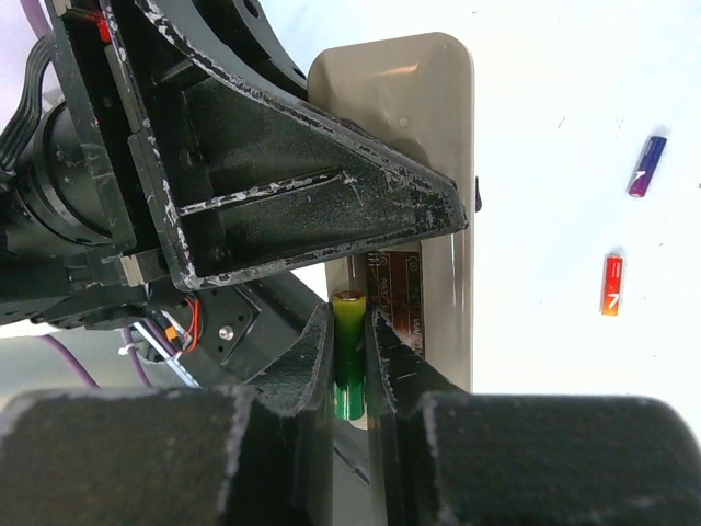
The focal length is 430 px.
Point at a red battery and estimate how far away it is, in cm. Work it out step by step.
Pixel: (615, 262)
Edges: (609, 315), (615, 255)
Span in pixels = sqrt((615 - 609)^2 + (315 - 255)^2) = 60 px
True span ≈ 4.4 cm
Depth = focal length * true span / span in pixels = 430 * 4.4 / 60 = 31.5 cm
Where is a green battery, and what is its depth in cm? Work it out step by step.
Pixel: (348, 304)
Edges: (349, 292), (349, 420)
Span in pixels = 420 - 292 = 128 px
True span ≈ 4.1 cm
Depth = focal length * true span / span in pixels = 430 * 4.1 / 128 = 13.8 cm
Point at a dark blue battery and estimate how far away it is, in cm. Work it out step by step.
Pixel: (655, 145)
Edges: (634, 196), (659, 137)
Span in pixels = sqrt((659 - 634)^2 + (196 - 137)^2) = 64 px
True span ≈ 4.4 cm
Depth = focal length * true span / span in pixels = 430 * 4.4 / 64 = 29.6 cm
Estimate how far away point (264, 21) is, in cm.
17.1
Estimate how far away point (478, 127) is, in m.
0.352
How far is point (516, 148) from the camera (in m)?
0.341
